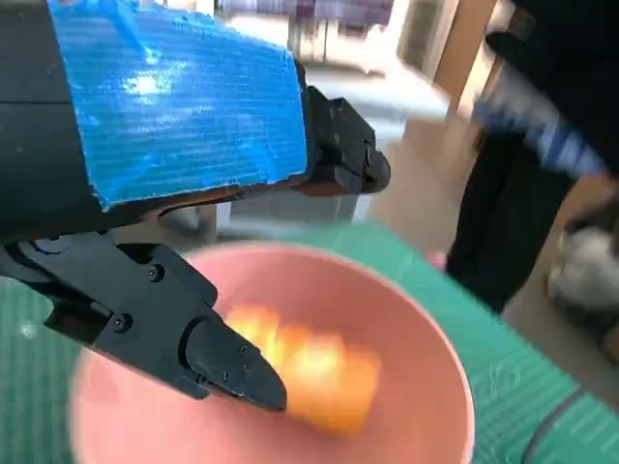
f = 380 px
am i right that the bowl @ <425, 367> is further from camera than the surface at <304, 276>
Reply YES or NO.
NO

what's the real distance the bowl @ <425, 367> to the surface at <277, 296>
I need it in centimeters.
Around 11.6cm, point to point.

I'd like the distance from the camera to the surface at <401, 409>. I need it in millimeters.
Its depth is about 240mm.

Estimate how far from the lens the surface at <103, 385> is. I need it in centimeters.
17.2cm from the camera.

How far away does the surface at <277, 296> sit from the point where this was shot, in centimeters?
Roughly 29.0cm from the viewpoint.

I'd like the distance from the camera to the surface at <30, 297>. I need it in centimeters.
I'd estimate 33.6cm.

